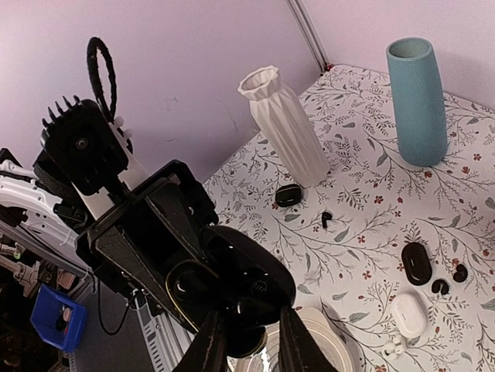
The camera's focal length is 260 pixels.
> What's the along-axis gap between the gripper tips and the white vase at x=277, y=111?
0.335 m
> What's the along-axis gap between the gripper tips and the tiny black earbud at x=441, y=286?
0.132 m
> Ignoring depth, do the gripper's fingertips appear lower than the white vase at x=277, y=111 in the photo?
yes
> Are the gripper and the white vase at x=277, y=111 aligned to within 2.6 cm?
no
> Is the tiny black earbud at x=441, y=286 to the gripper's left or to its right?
right
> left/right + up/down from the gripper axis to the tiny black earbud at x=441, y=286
right by 0.270 m, down by 0.163 m
